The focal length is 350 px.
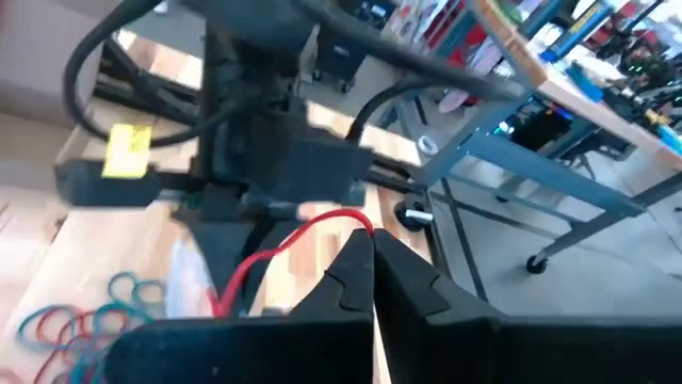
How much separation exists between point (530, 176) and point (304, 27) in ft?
4.995

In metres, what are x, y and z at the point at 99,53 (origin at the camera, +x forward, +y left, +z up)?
(0.401, 0.281, 0.159)

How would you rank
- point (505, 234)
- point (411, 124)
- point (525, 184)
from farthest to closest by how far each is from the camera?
point (411, 124) > point (505, 234) > point (525, 184)

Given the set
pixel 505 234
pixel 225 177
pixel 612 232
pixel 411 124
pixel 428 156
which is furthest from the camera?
pixel 612 232

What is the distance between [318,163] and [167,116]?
45.8cm

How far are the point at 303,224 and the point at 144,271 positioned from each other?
0.264 meters

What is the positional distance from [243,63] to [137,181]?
8.4 centimetres

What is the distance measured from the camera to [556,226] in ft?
8.389

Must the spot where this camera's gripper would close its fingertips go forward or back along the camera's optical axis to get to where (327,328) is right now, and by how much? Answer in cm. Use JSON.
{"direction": "back", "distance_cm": 7.3}

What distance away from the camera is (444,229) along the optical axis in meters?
1.938

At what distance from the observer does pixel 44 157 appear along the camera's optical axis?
1.337ft

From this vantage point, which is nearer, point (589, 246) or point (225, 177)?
point (225, 177)

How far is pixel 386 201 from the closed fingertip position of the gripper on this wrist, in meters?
0.558

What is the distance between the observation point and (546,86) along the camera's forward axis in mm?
1043

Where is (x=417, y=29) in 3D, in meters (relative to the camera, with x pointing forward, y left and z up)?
(2.756, -0.612, 1.286)

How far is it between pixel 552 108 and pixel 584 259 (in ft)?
3.844

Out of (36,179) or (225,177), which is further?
(36,179)

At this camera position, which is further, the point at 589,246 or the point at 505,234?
the point at 589,246

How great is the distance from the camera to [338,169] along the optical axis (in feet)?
0.558

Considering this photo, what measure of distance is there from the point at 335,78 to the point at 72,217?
2.046 meters

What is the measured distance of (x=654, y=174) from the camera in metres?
3.183

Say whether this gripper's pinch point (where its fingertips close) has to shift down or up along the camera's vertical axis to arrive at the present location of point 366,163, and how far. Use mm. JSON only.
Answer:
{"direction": "up", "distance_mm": 32}

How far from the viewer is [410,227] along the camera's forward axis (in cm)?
64.0

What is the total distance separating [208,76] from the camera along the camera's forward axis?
19.6 centimetres

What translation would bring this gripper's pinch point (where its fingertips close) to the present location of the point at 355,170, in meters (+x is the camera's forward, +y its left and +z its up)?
(0.067, 0.003, 0.029)

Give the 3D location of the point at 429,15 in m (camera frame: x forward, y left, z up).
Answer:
(2.641, -0.685, 1.340)

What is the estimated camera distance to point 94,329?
1.092 feet
